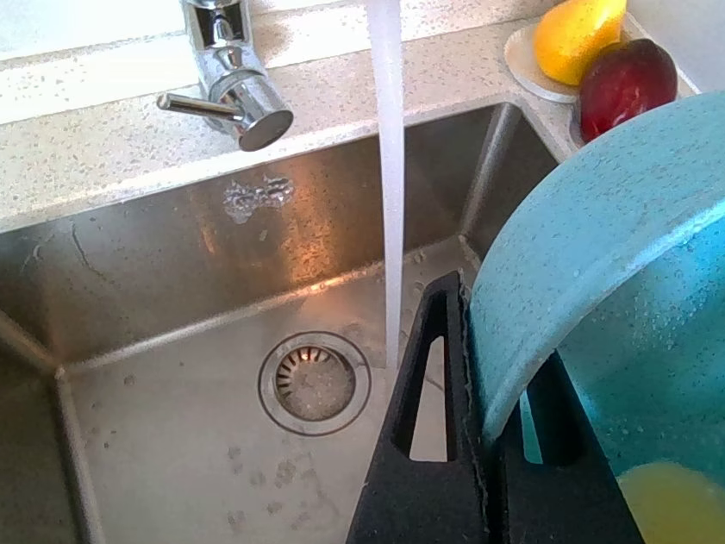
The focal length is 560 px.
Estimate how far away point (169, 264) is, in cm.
50.4
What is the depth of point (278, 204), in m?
0.504
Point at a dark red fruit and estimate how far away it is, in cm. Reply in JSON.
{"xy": [629, 83], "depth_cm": 45.6}
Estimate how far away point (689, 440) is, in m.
0.178
